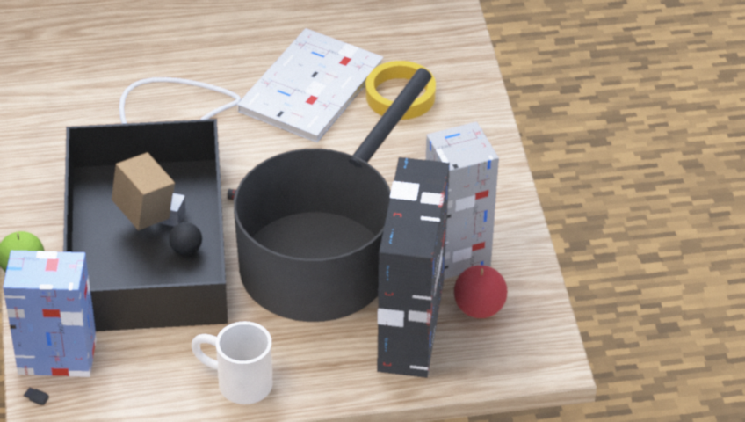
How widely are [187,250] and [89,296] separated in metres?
0.188

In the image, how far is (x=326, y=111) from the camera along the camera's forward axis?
2.837 meters

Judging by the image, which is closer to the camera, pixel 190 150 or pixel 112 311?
pixel 112 311

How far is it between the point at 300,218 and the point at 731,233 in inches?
50.83

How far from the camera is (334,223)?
269.8cm

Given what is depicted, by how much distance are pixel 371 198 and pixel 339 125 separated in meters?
0.220

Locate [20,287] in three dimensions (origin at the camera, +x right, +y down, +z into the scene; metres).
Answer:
(-0.412, 0.090, 2.404)

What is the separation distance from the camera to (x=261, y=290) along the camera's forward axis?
2.574 m

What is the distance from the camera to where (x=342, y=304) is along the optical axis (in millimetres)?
2568

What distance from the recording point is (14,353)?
8.160ft

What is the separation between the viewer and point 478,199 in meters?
2.553

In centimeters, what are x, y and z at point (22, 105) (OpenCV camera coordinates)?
(-48.7, -14.6, 286.0)

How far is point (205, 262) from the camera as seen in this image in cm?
264.8

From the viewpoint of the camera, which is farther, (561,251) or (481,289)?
(561,251)

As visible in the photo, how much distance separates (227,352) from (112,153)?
39.8 centimetres

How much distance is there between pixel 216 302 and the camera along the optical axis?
2548 millimetres

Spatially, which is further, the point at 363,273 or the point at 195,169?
the point at 195,169
